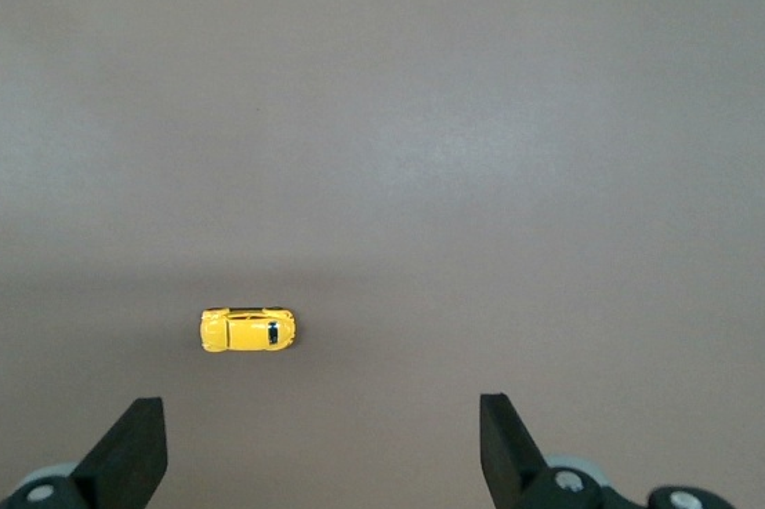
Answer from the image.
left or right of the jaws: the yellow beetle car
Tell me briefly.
My answer: left.

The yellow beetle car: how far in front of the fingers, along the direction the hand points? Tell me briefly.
40.6 centimeters forward.

